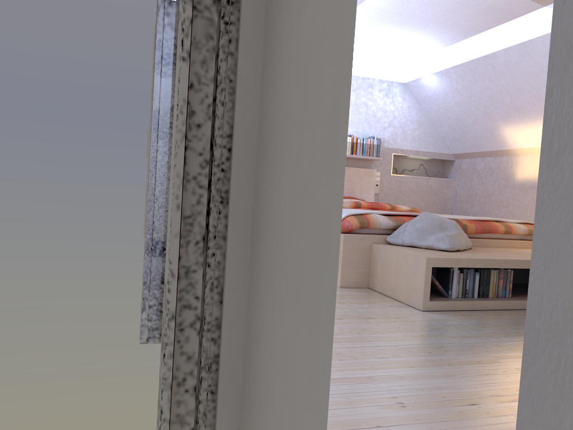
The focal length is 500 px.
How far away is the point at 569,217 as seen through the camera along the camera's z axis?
0.73 m

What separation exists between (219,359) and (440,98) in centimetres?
603

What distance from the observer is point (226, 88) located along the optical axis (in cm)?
106

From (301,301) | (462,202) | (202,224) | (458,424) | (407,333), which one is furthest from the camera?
(462,202)

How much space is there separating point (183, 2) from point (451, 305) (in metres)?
2.39

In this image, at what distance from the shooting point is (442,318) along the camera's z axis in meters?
2.64

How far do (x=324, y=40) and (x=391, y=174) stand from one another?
6.25m

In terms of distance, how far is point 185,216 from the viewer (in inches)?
41.2

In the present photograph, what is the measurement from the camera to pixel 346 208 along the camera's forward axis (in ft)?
17.7

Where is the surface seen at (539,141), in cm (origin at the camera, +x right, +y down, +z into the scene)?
(283, -82, 555)

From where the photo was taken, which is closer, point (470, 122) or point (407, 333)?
point (407, 333)

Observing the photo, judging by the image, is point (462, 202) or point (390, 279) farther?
point (462, 202)

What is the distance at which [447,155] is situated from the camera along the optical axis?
7.07 metres

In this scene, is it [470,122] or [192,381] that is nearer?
[192,381]

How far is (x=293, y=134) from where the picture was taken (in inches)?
32.9

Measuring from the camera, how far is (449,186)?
712 centimetres

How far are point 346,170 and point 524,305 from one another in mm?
3712

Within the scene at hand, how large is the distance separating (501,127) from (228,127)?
5.57m

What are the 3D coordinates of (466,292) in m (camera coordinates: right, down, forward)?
(1.08, 0.46, 2.97)

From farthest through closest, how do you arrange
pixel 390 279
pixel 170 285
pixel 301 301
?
pixel 390 279 → pixel 170 285 → pixel 301 301

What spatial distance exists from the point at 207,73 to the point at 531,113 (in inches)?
205

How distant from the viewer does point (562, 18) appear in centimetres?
76

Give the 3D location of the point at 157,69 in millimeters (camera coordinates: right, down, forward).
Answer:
(-487, -550, 1873)
